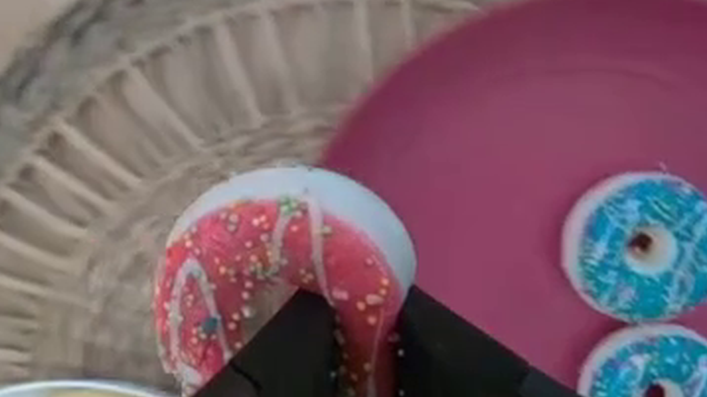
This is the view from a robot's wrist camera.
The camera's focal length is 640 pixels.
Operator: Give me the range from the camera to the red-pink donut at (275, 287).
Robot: Around 9.7cm.
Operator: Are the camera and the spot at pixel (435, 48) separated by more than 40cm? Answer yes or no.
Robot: No.
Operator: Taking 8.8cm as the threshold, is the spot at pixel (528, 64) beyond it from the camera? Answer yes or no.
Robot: Yes.
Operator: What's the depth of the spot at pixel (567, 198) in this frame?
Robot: Around 22.4cm.
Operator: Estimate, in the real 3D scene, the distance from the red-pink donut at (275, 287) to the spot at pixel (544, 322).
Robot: Around 15.4cm.
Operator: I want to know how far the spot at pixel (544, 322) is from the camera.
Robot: Around 22.7cm.
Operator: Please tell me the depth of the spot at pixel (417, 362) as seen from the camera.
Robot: Around 8.5cm.
